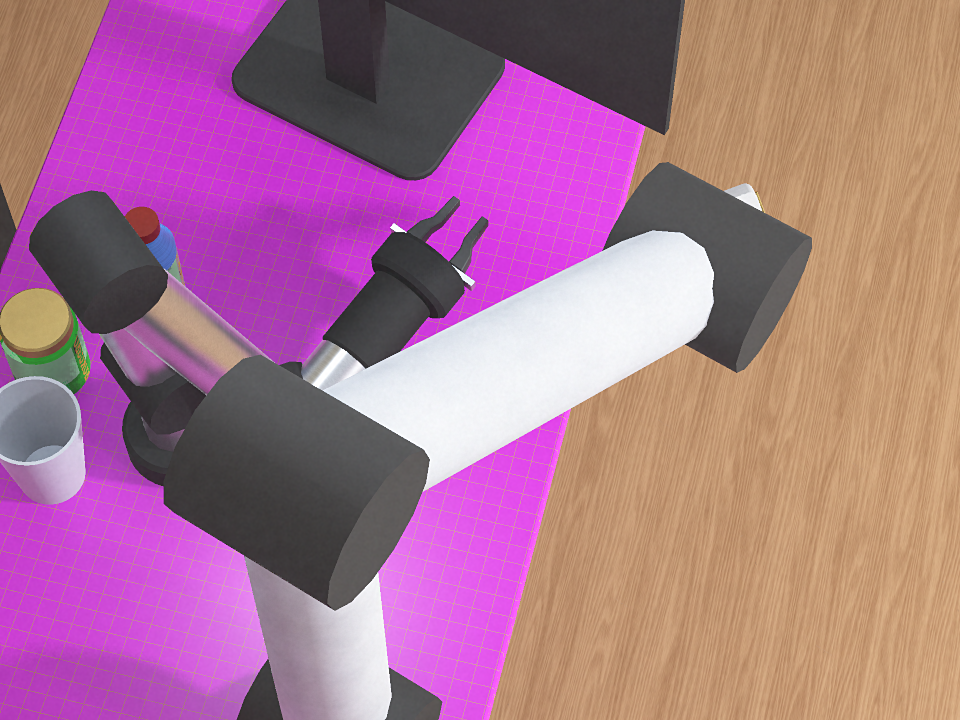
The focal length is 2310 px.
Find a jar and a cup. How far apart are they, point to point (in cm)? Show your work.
Jar: at (44, 338), depth ≈ 193.9 cm
Cup: at (39, 435), depth ≈ 197.9 cm
Difference in the image plane ≈ 8.3 cm
Depth difference = 197.9 − 193.9 = 4.0 cm
Total distance = √(difference in the image plane² + depth difference²) = √(8.3² + 4.0²) = 9.2 cm
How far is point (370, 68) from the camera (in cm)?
210.4
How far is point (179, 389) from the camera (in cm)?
184.0
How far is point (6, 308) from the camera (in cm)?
195.2
